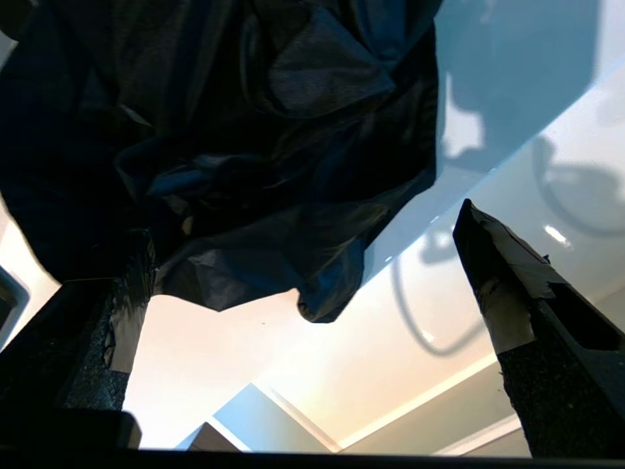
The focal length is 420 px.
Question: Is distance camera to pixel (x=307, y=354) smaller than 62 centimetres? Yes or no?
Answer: Yes

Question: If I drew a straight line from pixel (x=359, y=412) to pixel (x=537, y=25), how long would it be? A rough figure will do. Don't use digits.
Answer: Thirty-eight centimetres

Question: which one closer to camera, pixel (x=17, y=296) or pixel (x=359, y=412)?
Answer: Pixel (x=17, y=296)

